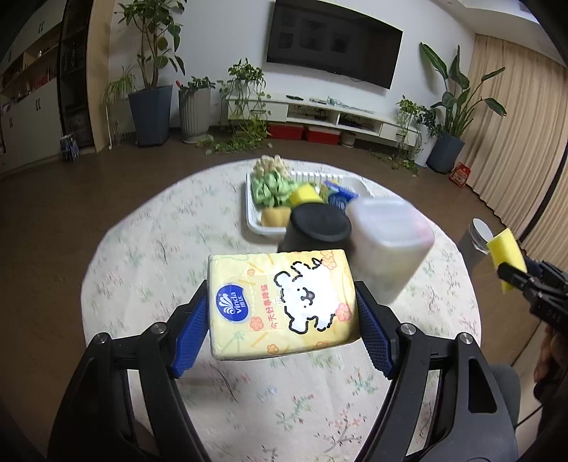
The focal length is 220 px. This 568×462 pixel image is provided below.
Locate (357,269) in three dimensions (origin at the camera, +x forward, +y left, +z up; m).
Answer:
(0.238, -0.086, -0.049)

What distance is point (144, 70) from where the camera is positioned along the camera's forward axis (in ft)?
4.051

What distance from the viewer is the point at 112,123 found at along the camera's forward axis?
1533 millimetres

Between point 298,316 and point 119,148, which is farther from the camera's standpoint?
point 119,148

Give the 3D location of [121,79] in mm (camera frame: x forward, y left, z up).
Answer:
(1216, 1448, 1332)

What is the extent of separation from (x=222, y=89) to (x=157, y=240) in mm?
1753

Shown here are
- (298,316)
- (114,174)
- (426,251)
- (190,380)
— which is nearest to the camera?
(298,316)

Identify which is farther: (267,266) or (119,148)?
(119,148)

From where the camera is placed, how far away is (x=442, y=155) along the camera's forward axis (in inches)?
79.34

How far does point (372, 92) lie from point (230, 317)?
8.290 feet

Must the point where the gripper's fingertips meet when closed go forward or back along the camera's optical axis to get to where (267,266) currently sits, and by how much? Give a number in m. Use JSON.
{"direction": "back", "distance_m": 0.025}

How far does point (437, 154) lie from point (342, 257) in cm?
280.8

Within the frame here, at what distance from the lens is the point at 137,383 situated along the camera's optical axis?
15.1 centimetres

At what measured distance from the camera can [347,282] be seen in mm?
106

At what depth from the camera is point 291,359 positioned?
8.43 inches

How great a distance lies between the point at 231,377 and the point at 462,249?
1.295 meters

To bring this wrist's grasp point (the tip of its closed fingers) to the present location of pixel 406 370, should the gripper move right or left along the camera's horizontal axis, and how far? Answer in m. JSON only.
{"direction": "right", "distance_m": 0.040}

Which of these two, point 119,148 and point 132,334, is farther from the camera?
point 119,148

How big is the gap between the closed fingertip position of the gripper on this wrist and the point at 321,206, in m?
0.132

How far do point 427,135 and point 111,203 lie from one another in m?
2.967

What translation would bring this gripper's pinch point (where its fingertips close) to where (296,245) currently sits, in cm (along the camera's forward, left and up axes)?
(9.1, -1.5, 1.6)

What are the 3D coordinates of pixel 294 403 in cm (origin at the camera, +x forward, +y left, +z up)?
(17.4, -1.2, -18.4)

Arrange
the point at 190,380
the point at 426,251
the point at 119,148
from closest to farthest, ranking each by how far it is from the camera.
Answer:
the point at 190,380, the point at 426,251, the point at 119,148

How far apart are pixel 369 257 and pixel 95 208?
1488 millimetres

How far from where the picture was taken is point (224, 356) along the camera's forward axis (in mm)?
81

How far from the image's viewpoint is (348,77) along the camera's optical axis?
176.8cm

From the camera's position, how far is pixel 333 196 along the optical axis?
399mm
